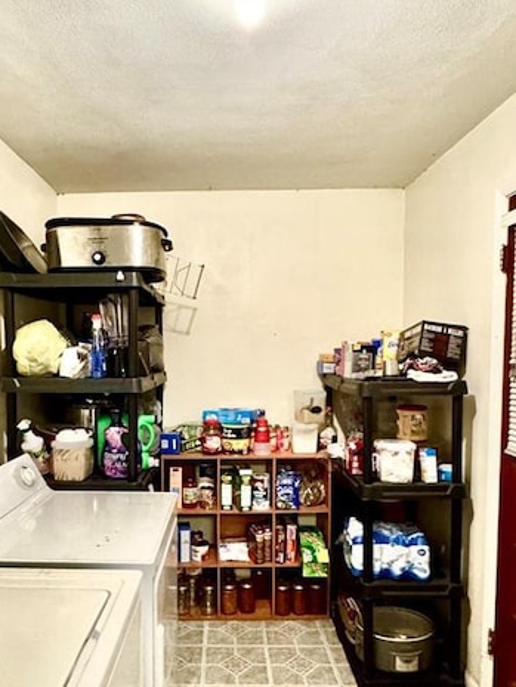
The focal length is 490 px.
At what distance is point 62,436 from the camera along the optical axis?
199 centimetres

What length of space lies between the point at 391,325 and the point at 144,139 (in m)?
1.71

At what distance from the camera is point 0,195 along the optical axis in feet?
6.88

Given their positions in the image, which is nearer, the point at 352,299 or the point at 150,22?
the point at 150,22

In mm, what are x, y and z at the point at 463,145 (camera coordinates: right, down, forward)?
(875, -848, 2324)

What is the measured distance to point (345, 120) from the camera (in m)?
2.14

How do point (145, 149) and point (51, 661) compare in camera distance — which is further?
point (145, 149)

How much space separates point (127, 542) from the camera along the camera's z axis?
52.7 inches

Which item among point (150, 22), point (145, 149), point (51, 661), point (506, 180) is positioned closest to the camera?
point (51, 661)

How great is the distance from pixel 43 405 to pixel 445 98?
220 centimetres

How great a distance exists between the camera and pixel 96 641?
878 millimetres

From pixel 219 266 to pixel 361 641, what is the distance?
2085mm

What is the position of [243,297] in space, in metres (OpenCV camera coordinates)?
(-0.11, -0.26, 2.96)

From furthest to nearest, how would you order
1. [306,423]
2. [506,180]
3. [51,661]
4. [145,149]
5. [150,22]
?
[306,423]
[145,149]
[506,180]
[150,22]
[51,661]

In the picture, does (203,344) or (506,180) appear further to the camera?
(203,344)

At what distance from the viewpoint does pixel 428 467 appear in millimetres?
2142

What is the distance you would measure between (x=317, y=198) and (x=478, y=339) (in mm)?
1345

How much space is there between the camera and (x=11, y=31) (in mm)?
1438

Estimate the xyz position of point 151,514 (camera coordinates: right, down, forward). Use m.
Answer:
(-0.37, 0.59, 1.59)

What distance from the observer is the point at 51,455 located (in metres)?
2.05

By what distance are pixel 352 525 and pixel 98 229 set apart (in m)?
1.80

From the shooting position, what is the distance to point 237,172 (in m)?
2.68

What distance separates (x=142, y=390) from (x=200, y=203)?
138cm
